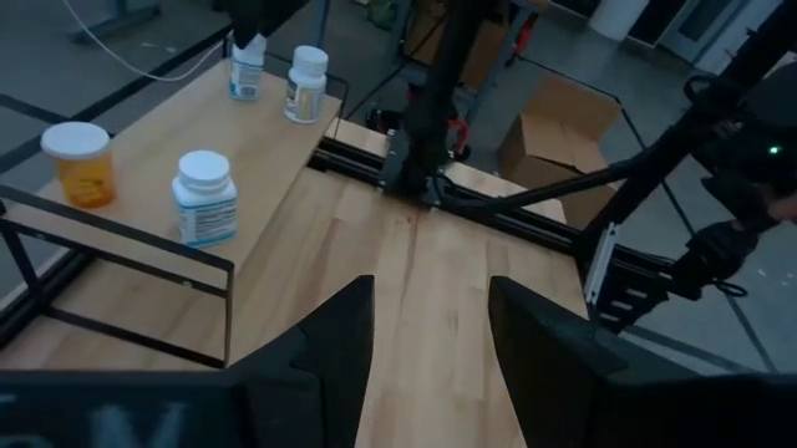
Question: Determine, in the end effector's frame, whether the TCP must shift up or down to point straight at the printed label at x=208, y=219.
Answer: down

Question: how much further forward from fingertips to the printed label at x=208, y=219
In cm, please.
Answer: 24.2 cm

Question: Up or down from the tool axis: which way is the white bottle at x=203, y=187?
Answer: down

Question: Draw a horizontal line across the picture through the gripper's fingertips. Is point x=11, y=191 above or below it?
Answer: above

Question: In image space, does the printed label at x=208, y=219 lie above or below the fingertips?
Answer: above

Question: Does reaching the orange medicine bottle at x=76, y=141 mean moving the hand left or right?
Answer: left

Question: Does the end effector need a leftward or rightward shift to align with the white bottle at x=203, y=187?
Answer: left

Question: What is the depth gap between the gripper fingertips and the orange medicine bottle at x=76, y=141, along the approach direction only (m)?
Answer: 0.243 m

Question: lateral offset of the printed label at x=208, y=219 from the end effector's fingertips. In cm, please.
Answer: left: 18.3 cm

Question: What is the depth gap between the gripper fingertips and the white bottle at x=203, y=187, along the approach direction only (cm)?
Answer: 22.7 cm

